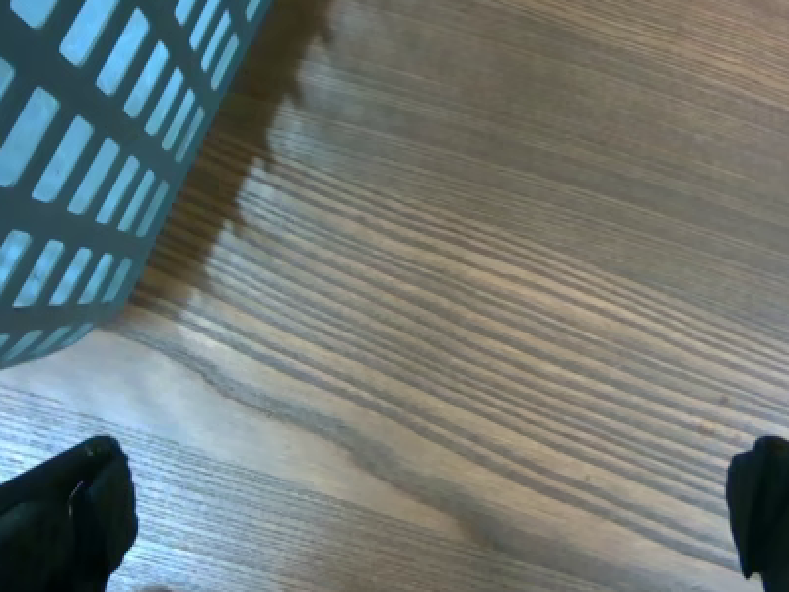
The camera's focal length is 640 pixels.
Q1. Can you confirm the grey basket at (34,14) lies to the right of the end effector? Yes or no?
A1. No.

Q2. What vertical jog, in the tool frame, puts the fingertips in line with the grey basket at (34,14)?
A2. 5.5cm up.

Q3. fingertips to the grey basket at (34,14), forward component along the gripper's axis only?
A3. Around 8.6cm.

